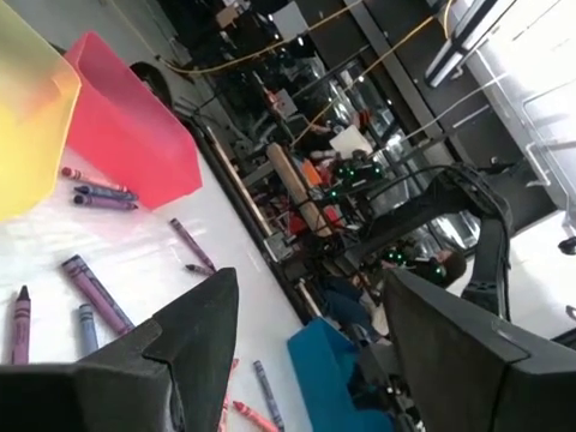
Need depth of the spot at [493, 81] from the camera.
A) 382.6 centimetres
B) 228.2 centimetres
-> A)
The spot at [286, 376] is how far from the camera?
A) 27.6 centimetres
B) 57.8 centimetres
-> B)
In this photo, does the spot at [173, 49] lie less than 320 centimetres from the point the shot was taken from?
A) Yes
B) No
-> B)
